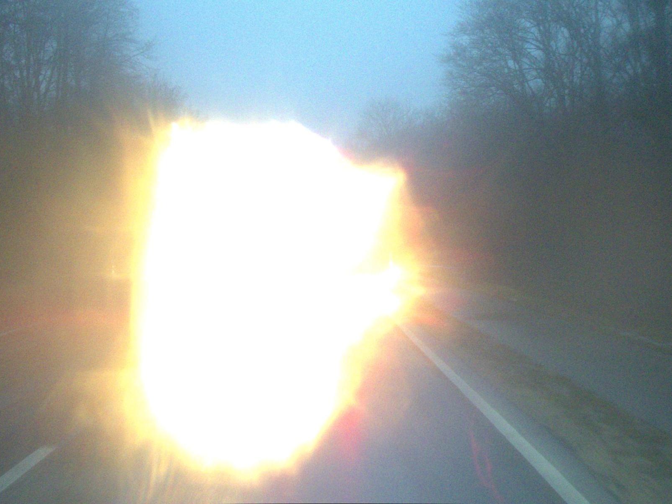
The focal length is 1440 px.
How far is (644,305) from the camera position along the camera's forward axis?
40.8m

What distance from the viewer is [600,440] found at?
37.0 feet

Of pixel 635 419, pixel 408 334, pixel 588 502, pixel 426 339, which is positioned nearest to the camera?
pixel 588 502

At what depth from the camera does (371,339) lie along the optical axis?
2413cm

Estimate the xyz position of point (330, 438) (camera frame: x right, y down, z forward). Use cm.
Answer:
(-9, 309, 2398)

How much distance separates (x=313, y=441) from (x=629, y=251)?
34.7 m

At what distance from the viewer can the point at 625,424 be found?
12.6 m

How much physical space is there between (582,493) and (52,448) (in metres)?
3.80

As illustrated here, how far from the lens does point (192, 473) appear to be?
30.1 ft

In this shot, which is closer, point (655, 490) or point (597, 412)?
point (655, 490)

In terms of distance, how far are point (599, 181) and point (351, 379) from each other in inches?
1363

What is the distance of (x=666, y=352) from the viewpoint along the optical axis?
20745mm

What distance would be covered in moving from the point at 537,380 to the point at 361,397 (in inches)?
321

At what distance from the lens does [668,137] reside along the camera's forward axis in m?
46.7

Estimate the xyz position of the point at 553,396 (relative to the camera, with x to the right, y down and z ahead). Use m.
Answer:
(2.16, 1.42, 14.28)

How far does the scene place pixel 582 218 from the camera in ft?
186

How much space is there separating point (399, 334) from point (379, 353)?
459 mm

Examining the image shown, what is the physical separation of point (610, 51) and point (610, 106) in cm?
251

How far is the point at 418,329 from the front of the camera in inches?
945

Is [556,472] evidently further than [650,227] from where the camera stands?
No

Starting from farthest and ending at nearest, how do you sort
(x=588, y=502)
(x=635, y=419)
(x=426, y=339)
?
(x=426, y=339) → (x=635, y=419) → (x=588, y=502)

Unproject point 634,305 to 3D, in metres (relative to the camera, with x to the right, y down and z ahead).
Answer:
(8.71, 1.57, 41.98)

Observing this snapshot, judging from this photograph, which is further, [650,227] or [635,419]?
[650,227]
